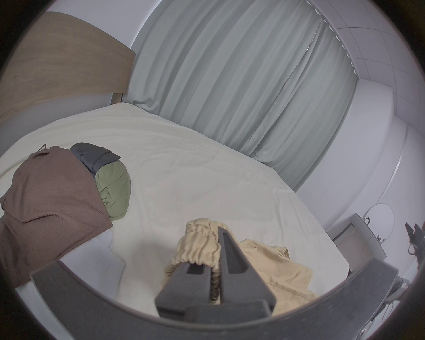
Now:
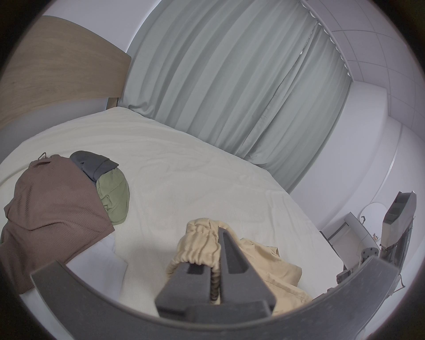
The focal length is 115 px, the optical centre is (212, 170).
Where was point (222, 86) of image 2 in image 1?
[228, 81]
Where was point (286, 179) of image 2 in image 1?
[292, 177]
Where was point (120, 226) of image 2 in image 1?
[119, 222]
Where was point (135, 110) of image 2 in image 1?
[139, 106]
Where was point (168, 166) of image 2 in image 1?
[173, 160]
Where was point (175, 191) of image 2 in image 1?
[179, 185]
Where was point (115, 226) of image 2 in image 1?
[114, 222]
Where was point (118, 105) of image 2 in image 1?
[122, 101]
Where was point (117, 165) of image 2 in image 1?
[119, 157]
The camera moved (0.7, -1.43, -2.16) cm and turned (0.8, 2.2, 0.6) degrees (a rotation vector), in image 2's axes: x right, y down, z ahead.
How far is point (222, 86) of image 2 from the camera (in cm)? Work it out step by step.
Match in image 1: (228, 81)
Lens distortion: too large to triangulate
Depth by eye ≈ 92.9 cm
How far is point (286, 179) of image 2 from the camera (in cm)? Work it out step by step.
Match in image 1: (292, 177)
Lens distortion: too large to triangulate
Depth by eye ≈ 169.4 cm
